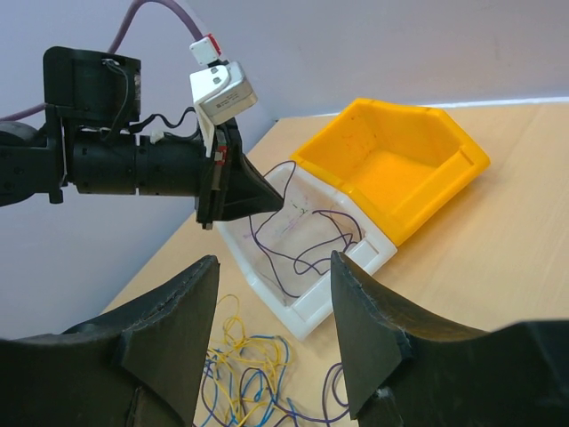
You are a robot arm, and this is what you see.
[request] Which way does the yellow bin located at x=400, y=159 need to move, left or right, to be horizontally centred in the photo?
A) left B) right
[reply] A)
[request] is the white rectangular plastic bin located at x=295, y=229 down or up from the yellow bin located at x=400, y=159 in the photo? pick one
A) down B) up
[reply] A)
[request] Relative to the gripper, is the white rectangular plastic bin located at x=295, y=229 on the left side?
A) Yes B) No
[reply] B)
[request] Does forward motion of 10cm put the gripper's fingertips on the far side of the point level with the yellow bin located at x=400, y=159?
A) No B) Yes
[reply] A)
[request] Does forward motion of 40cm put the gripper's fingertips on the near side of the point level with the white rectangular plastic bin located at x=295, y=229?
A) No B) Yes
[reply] A)
